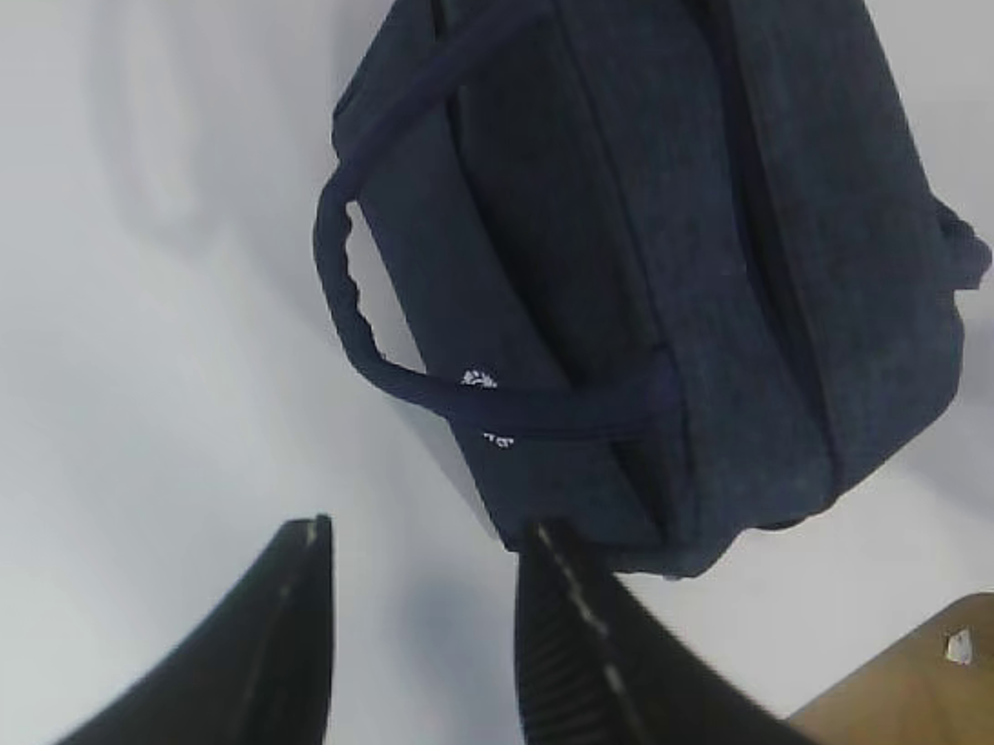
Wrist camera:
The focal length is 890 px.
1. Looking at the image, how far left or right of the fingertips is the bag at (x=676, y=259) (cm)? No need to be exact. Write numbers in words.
right by six centimetres
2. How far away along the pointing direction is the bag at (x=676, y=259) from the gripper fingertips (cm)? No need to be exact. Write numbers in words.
ten centimetres
